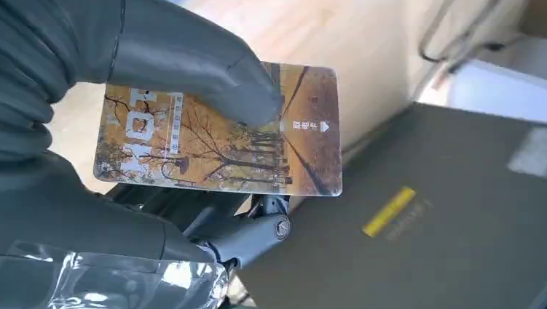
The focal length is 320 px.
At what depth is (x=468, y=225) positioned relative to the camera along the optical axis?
292mm

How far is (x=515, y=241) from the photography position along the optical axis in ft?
0.862

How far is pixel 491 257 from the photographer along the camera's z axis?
0.263 meters

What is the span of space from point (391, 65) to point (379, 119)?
83 millimetres

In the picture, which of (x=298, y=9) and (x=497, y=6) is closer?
(x=298, y=9)

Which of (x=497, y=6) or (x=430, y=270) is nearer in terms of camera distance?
(x=430, y=270)

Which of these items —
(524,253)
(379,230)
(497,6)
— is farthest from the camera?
(497,6)

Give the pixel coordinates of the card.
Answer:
(220, 132)

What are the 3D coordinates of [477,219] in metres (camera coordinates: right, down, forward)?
(0.188, 0.061, 0.292)

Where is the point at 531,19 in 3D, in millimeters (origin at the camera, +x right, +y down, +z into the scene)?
(474, -250, 586)

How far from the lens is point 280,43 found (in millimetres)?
266

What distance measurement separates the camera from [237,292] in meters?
0.440

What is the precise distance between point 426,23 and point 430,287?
1.013 ft

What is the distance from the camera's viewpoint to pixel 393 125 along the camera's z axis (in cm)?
45.3

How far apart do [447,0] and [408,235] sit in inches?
11.68

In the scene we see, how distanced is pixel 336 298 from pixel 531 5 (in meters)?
0.628

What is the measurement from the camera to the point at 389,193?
0.367 metres

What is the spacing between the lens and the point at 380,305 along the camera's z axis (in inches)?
10.92
